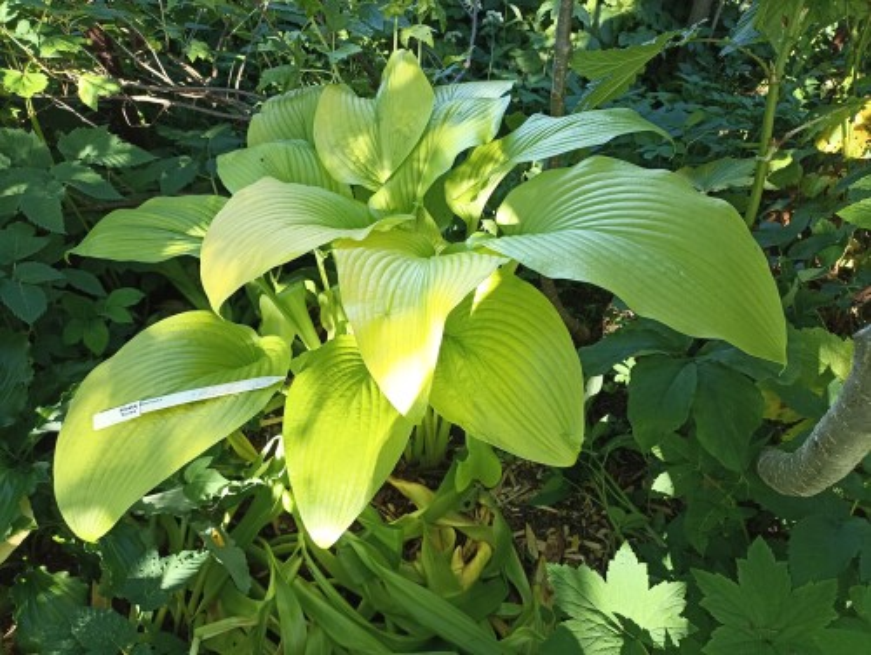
1. Depth reading at the white plastic plant tag?
1078 mm
2. Which one is closer up, the large chartreuse leaf at 648,248 or pixel 603,479?
the large chartreuse leaf at 648,248
3. Report the depth value at pixel 526,418.
1029 mm
4. Given 2000 mm, is pixel 742,333 nearer the camera than that? Yes or no?
yes
5. camera to pixel 366,169 distance pls
1272 mm
